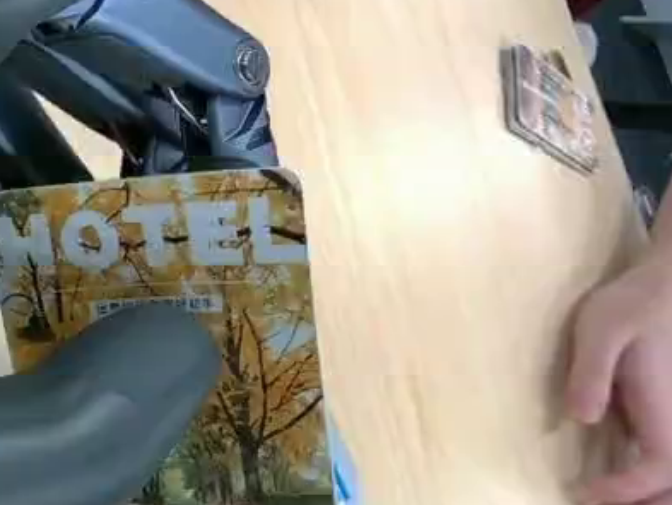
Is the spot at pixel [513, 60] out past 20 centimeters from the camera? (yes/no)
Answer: Yes
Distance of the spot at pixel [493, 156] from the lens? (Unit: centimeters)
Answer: It's roughly 39.6 centimeters from the lens.
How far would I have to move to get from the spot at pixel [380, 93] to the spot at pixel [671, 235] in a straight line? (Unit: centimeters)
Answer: Just about 19.6 centimeters.
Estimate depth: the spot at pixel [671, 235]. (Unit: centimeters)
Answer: It's 43.4 centimeters away.
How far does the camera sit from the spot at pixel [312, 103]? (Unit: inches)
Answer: Its depth is about 11.8 inches.
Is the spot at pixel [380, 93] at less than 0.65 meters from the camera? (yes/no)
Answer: Yes
